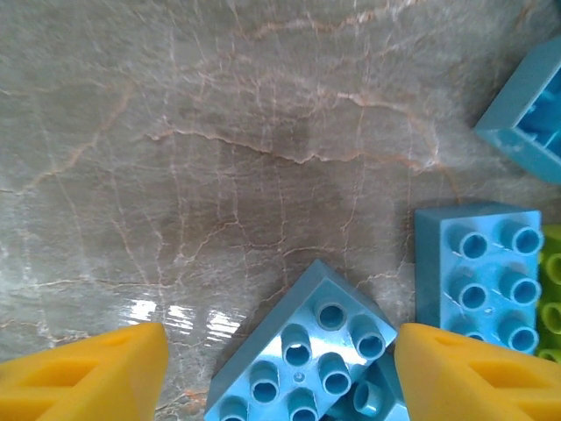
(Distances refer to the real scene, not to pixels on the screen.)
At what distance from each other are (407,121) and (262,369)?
9.5 cm

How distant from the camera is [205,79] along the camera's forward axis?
4.42 inches

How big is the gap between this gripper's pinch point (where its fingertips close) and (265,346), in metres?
0.019

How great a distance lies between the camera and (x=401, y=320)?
130 mm

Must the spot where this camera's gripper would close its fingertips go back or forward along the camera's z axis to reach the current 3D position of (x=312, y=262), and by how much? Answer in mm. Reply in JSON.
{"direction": "forward", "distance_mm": 31}

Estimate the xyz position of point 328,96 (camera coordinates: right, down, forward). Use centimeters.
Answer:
(1.7, -3.8, 11.5)

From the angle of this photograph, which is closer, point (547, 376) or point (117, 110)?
point (547, 376)

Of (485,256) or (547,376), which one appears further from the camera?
(485,256)

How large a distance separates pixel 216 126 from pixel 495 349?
0.322ft

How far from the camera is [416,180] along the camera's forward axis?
121 mm

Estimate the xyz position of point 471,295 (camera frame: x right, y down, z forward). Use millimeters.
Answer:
(61, 26, 108)

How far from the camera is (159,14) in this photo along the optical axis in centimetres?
10.8

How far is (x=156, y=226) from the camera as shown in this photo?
0.120 meters

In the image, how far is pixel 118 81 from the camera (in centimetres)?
11.1

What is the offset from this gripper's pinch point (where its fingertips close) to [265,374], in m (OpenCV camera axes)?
(-0.005, 0.016, 0.013)

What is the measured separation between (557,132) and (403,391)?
8.6 cm

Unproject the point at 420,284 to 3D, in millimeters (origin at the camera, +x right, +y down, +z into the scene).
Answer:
(52, 26, 123)

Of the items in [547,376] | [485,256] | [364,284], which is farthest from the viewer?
[364,284]

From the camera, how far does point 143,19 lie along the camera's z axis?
0.356 feet

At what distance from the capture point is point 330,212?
0.399ft

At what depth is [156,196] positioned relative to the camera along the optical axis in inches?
4.66

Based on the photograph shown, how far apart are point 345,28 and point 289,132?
0.038 metres

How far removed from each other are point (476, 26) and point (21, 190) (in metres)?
0.162

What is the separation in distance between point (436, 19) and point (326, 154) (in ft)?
0.184

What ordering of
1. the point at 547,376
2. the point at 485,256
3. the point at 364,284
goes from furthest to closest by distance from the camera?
the point at 364,284, the point at 485,256, the point at 547,376

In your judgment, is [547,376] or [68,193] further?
[68,193]

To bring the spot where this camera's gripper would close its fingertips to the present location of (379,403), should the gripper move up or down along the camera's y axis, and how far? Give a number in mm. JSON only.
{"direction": "down", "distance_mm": 24}
